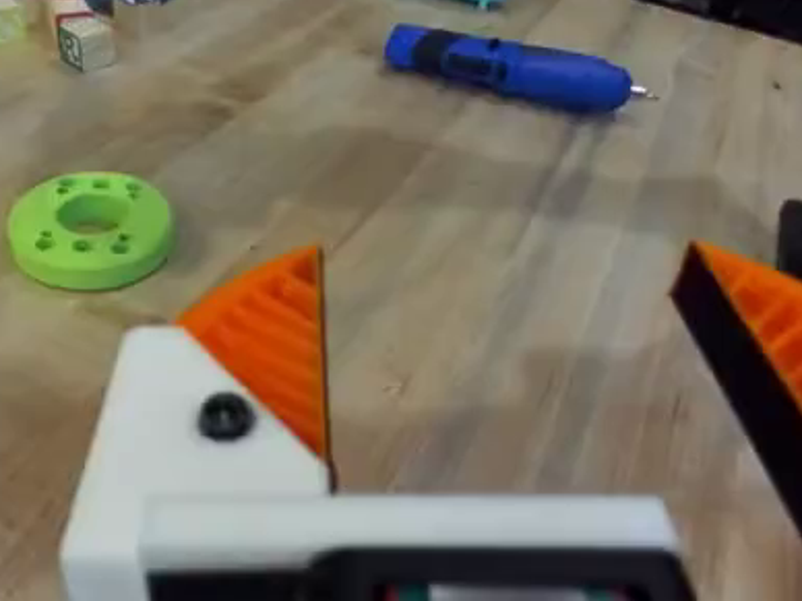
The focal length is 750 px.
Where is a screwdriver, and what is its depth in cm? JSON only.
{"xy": [511, 65], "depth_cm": 61.3}
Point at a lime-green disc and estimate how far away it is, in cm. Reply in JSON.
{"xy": [91, 230], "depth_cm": 43.3}
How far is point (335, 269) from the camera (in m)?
0.434
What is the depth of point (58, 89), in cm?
55.7
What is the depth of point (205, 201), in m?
0.470
